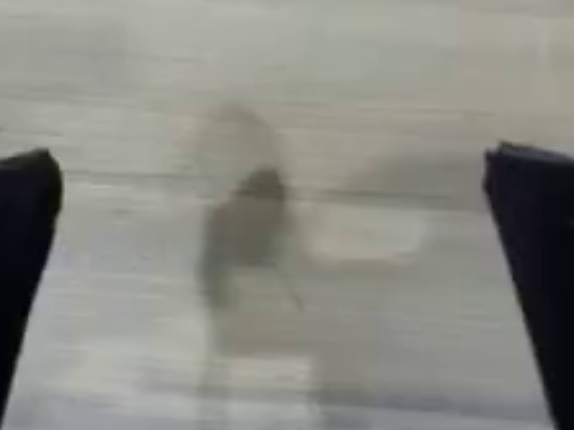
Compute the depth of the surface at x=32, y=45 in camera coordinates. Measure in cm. 43.2 cm
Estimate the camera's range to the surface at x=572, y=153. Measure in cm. 42.5 cm
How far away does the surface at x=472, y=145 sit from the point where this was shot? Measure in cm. 42.7 cm
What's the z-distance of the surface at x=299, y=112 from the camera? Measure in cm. 42.9 cm
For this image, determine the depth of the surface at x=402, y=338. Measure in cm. 42.8 cm
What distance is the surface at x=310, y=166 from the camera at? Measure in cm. 42.9 cm
